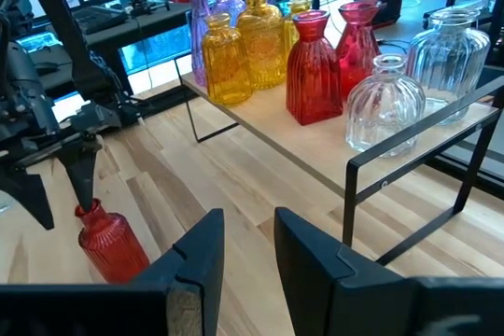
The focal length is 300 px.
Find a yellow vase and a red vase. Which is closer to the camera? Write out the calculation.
Yellow vase: pixel (225, 56), depth ~ 38.7 cm
Red vase: pixel (314, 99), depth ~ 33.6 cm
Compare the depths: 33.6 < 38.7
Closer to the camera: red vase
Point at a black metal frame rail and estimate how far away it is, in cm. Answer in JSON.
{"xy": [353, 200], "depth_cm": 25.3}
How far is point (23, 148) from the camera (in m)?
0.32
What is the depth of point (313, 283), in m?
0.07
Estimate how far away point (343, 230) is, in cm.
28.1
